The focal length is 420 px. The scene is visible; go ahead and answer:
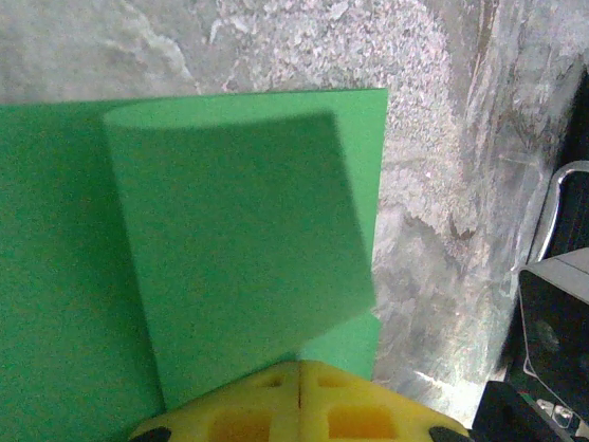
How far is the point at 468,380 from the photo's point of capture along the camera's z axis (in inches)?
10.08

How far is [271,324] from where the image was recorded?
7.8cm

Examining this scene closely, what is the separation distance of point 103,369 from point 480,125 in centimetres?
15.6

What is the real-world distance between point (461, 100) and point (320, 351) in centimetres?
9.8

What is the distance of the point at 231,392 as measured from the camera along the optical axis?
0.075 metres

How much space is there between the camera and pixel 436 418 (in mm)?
65

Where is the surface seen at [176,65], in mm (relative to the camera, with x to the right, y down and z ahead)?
(-16, -21, 57)

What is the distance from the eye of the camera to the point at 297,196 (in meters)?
0.075

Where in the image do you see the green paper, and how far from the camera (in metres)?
(42, 292), 0.047 metres

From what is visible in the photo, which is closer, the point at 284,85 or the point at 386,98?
the point at 284,85

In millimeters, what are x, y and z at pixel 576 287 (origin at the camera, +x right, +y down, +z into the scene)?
(74, 17, 107)

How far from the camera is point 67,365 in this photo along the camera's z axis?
51 millimetres

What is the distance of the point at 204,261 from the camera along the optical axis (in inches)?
2.44

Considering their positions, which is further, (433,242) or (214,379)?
(433,242)

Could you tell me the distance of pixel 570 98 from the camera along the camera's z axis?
0.304m

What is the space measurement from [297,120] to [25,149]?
43 millimetres

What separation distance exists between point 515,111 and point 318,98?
157 millimetres

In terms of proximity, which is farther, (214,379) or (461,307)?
(461,307)
